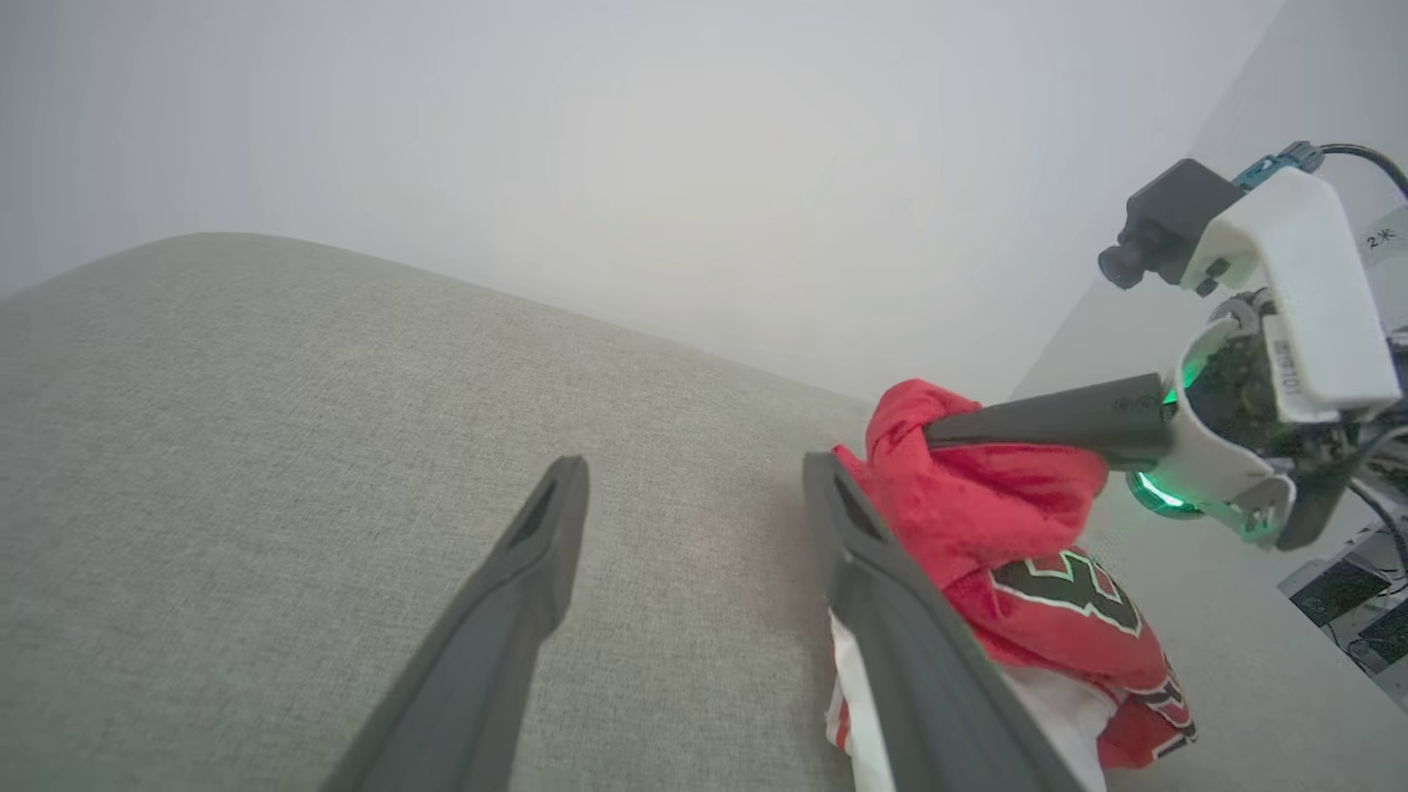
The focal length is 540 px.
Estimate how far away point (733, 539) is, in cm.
27.6
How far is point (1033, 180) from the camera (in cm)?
61.1
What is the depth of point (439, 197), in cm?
60.7
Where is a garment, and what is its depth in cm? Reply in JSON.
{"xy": [980, 504], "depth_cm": 18.5}
